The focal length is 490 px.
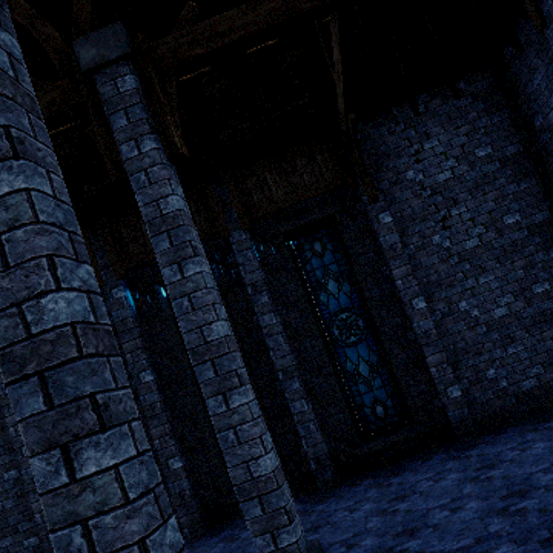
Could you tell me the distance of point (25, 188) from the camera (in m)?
2.98

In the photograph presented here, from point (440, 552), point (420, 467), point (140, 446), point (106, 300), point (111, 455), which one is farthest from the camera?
point (106, 300)

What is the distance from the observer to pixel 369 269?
10.5m

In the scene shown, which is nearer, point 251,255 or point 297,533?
point 297,533

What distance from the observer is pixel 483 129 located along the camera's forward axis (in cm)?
1034

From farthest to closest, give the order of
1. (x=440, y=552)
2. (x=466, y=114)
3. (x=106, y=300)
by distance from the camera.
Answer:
(x=106, y=300)
(x=466, y=114)
(x=440, y=552)

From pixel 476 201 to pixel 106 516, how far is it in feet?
31.4

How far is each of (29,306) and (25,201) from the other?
0.60m

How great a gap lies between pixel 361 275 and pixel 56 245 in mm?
8077

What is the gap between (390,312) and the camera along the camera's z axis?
10.3 m

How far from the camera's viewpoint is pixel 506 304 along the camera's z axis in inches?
383

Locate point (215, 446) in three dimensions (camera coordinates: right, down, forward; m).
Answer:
(-1.29, 3.74, 10.67)

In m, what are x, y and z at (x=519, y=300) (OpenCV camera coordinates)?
(5.03, 0.50, 9.69)

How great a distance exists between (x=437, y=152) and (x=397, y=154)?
2.77 ft

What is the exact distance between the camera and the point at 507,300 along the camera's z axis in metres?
9.74

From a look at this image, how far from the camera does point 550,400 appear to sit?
9297mm

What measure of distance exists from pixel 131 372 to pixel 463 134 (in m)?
8.77

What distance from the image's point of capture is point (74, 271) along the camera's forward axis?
3.04 meters

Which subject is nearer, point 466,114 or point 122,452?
point 122,452

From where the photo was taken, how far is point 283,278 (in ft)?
35.5

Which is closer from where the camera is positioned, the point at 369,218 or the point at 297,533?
the point at 297,533

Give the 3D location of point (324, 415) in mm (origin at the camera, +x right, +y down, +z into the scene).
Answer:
(1059, 2989, 10244)

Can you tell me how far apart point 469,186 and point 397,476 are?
6107 mm
